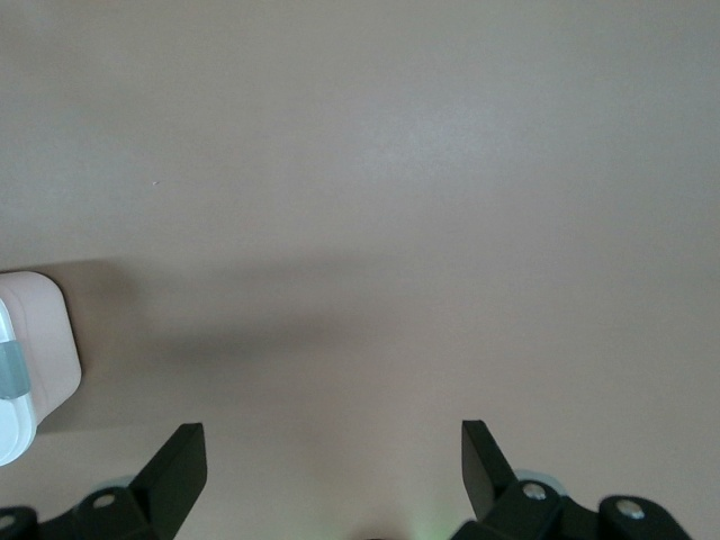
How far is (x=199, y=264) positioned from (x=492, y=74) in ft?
1.563

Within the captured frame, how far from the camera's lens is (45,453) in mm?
681

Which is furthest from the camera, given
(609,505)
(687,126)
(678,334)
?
(678,334)

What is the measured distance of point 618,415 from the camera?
2.153 feet

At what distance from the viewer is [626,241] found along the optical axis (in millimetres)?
606

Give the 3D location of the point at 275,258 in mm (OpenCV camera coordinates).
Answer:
(-124, -19, 618)

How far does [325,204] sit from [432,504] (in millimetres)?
500

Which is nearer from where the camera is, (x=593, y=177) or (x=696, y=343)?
(x=593, y=177)

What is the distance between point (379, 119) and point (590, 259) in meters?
0.353

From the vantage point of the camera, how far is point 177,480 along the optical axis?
0.415ft

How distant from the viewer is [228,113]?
0.581 meters

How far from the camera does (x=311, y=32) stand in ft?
1.842

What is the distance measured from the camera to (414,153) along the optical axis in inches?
23.16

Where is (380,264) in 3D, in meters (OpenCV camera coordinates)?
(0.026, -0.010, 0.618)

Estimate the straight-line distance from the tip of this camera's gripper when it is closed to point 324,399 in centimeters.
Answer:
51.4

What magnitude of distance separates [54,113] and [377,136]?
1.439 feet

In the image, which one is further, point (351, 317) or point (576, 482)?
point (576, 482)

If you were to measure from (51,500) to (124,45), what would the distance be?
0.705m

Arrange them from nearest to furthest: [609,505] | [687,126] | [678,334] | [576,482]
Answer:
[609,505]
[687,126]
[678,334]
[576,482]

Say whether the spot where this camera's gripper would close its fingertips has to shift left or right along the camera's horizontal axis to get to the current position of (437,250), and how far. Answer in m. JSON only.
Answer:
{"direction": "right", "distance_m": 0.115}

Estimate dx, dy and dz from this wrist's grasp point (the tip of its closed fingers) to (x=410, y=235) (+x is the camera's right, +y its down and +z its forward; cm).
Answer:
(7.7, -11.0, 44.6)

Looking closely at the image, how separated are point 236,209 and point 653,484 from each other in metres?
0.762

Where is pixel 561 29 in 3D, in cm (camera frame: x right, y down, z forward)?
(25.7, -31.3, 55.7)

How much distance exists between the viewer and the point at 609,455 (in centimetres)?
66.9

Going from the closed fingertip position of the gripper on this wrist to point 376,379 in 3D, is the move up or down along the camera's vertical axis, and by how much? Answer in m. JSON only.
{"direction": "down", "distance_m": 0.101}

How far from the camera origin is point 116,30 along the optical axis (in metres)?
0.564

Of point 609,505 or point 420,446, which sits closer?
point 609,505
